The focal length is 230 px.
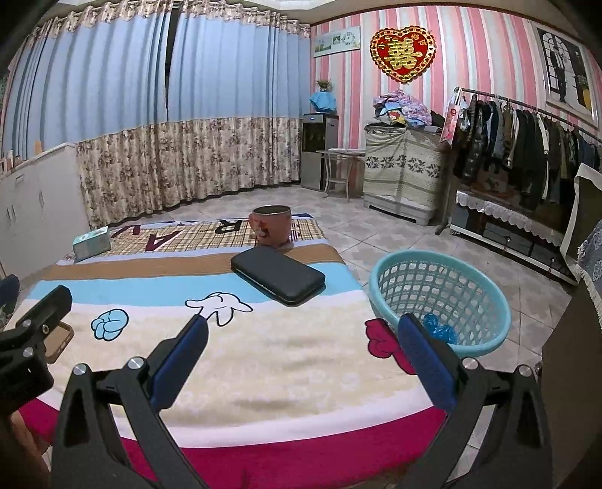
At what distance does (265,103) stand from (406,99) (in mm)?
1687

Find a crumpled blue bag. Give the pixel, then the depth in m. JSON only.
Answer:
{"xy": [437, 327], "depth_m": 0.399}

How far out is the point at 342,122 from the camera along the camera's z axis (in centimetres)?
270.1

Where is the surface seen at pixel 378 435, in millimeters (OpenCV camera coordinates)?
(65, 161, 141)

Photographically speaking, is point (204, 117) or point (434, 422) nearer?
point (434, 422)

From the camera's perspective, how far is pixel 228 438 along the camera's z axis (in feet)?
0.452

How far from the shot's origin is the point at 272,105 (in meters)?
2.547

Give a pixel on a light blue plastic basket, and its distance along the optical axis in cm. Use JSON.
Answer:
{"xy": [440, 296], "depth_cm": 41.0}

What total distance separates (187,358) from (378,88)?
298.4 centimetres

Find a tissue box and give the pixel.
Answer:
(91,244)

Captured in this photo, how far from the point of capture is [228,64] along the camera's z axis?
77.12 inches

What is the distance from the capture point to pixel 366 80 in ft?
7.308

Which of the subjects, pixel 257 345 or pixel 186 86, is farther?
pixel 186 86

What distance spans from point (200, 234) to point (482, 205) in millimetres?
2065

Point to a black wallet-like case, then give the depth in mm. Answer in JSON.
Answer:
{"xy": [278, 278], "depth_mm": 340}

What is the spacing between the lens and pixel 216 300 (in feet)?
1.014

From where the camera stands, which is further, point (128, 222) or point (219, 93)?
point (219, 93)

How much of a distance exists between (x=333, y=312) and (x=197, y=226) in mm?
424

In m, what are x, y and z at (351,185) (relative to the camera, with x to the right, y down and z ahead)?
(0.605, -0.748, 2.710)

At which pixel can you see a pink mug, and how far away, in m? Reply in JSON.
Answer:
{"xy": [271, 225], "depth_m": 0.431}

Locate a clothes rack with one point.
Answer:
[527, 150]

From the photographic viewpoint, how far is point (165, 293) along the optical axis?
0.313 meters

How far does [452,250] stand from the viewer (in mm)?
1520
